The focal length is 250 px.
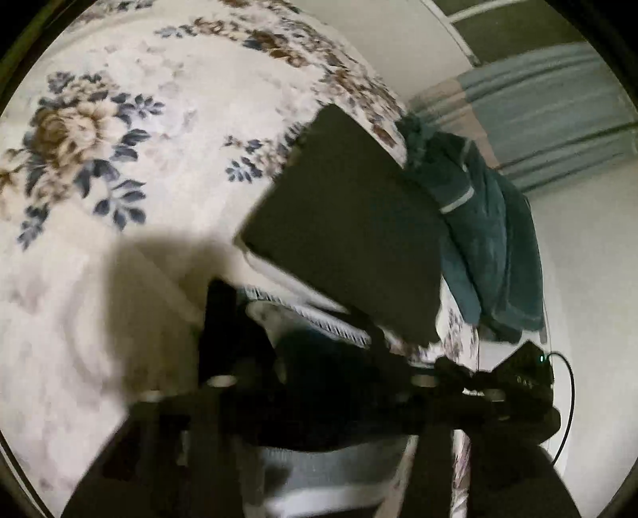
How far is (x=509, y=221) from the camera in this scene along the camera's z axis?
2.305 feet

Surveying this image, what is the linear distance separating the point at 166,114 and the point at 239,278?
0.189 meters

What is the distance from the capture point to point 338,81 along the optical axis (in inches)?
18.83

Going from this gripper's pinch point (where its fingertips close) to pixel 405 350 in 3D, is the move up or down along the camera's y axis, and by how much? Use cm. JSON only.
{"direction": "down", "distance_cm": 10.5}

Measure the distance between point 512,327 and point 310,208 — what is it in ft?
2.956

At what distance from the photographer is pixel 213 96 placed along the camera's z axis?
22.1cm

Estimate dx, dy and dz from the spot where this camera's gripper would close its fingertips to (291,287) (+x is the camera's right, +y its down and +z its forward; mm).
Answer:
(-30, -16, 96)

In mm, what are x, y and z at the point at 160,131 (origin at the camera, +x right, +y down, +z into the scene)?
(-156, -131, 168)

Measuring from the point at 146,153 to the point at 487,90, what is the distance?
140.0 centimetres

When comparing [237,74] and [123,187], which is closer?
[123,187]

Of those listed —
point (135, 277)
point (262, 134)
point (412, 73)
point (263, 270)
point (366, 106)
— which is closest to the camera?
point (135, 277)

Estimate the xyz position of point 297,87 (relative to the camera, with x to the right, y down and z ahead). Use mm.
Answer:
(-46, -324, 351)

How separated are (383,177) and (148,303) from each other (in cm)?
31.6

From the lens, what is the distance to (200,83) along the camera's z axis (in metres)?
0.209

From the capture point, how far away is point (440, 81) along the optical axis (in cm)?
86.2

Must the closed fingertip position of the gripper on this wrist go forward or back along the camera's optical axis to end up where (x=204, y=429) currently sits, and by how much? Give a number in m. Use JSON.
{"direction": "back", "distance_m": 0.079}

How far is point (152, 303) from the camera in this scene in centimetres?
14.2

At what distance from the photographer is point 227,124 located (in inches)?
9.01

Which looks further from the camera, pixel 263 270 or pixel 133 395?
pixel 263 270

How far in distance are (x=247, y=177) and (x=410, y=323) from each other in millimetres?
267

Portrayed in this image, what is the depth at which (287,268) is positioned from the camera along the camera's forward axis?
0.684 feet

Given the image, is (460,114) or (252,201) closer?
(252,201)

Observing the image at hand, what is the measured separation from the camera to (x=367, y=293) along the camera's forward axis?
25.8 cm

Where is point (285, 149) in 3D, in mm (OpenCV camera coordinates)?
(-49, -155, 291)

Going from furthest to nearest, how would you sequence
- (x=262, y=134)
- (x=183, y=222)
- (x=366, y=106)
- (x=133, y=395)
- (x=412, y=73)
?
(x=412, y=73) → (x=366, y=106) → (x=262, y=134) → (x=183, y=222) → (x=133, y=395)

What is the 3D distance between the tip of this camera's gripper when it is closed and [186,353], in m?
0.106

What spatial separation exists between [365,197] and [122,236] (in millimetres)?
256
